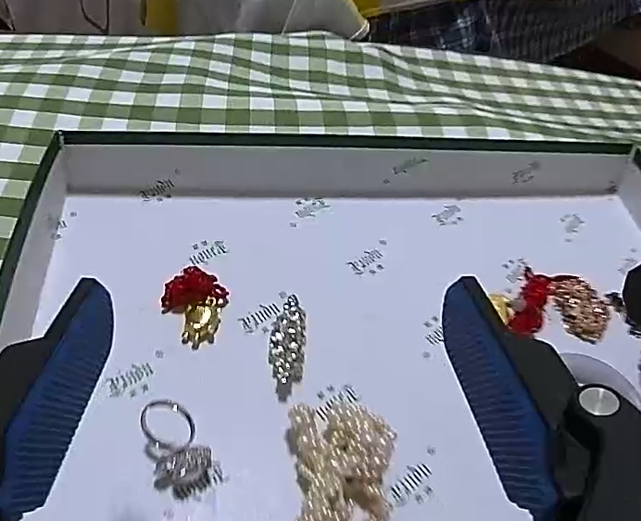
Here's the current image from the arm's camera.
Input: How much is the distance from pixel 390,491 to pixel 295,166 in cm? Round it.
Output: That's roughly 16 centimeters.
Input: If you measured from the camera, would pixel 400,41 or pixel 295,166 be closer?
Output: Pixel 295,166 sits closer.
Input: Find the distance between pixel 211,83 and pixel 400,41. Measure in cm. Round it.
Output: approx 28 centimeters
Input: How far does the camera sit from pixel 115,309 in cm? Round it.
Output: That's 23 centimeters.
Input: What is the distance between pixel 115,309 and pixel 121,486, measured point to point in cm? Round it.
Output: That's roughly 8 centimeters.
